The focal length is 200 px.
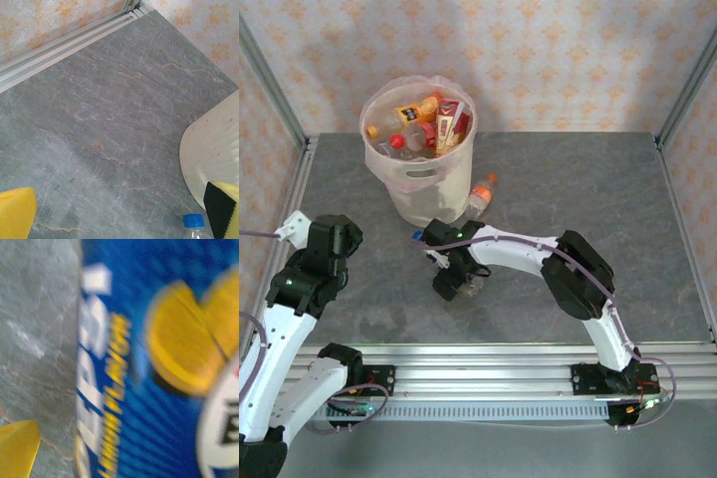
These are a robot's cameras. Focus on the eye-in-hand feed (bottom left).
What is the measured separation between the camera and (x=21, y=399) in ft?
0.34

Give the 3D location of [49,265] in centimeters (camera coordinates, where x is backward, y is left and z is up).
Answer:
(-8.4, 3.0, 4.0)

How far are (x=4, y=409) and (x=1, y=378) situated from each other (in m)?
0.02

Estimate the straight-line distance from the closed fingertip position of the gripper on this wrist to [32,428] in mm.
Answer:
43

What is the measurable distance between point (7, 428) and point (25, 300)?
0.06 m

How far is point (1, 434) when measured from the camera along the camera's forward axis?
7.7 cm

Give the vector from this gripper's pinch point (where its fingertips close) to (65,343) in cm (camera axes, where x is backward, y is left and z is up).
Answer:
(0.0, 2.9, 4.1)

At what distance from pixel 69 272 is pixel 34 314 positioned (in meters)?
0.03

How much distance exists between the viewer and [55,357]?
9.6 centimetres

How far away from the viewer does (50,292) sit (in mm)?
87

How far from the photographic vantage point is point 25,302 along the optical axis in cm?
8.9

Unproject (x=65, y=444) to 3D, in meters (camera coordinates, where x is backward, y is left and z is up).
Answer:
(-0.109, 0.030, -0.048)

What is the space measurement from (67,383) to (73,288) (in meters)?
0.05

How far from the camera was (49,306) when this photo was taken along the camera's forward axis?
89mm

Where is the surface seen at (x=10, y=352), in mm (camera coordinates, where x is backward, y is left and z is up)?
(-96, 53, 3)

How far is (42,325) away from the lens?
92 mm

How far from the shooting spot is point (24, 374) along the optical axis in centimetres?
9.9

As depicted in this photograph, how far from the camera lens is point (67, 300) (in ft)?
0.29

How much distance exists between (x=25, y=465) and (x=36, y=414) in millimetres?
26
